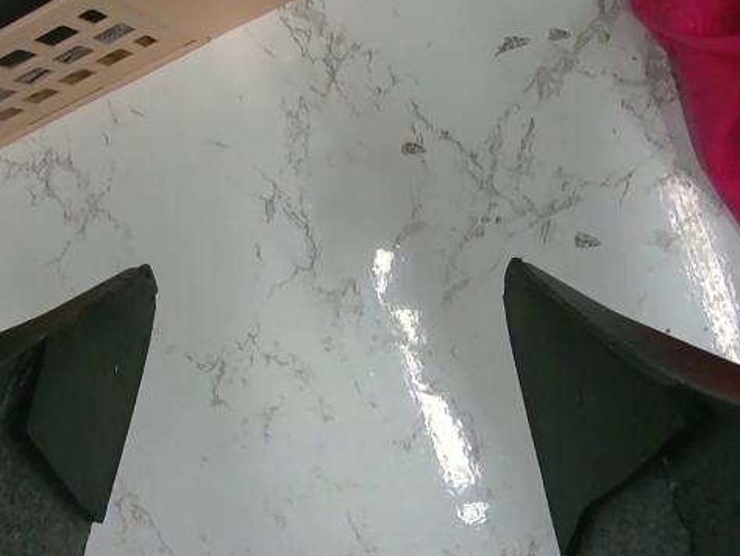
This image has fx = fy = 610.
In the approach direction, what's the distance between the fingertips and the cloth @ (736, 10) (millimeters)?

roughly 120 millimeters

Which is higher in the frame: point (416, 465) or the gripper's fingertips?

the gripper's fingertips

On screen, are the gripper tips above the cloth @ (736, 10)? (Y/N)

N

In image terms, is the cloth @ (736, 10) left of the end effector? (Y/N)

N

